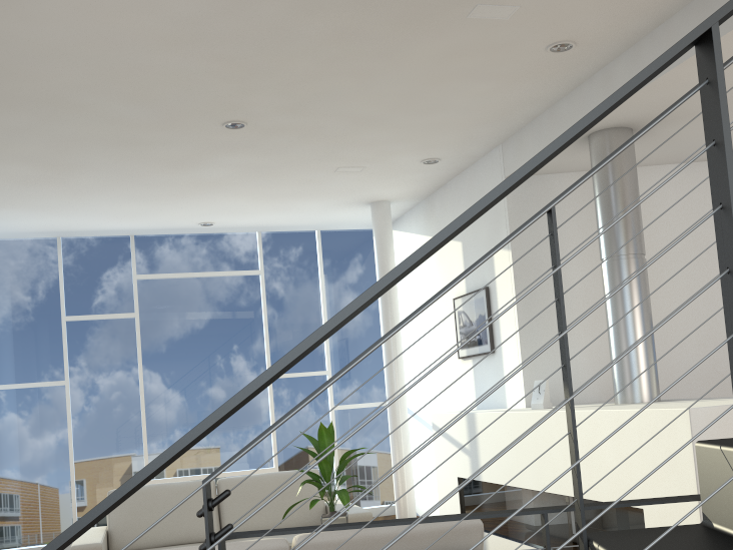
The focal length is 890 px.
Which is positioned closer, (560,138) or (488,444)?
(560,138)

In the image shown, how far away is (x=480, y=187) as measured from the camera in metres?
5.62

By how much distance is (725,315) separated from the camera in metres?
0.93

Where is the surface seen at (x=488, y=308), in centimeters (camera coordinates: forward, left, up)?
(551, -76, -21)

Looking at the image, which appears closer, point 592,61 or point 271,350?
point 592,61

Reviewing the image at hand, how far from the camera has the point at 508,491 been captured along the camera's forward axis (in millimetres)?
4653

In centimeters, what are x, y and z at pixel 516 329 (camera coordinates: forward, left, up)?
(518, -88, -32)

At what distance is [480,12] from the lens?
3466 mm

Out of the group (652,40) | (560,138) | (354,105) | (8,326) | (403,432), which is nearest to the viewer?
(560,138)

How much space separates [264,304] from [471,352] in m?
2.12

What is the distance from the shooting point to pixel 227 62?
3.76m

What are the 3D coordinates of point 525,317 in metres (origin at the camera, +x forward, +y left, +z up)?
(5.15, -0.92, -0.25)

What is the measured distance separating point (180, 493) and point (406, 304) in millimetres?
2631

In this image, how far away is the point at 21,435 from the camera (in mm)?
6637

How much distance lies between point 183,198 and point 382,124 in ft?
6.02

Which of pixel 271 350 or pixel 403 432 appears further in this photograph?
pixel 271 350

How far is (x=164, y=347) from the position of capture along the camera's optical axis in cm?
702

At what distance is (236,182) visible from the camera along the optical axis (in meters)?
5.71

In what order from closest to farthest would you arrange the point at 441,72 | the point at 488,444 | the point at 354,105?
1. the point at 441,72
2. the point at 354,105
3. the point at 488,444

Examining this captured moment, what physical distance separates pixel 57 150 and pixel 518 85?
2.41 m

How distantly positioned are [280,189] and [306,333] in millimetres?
1712

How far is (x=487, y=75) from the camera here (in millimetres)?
4154

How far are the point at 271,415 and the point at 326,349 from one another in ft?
2.33
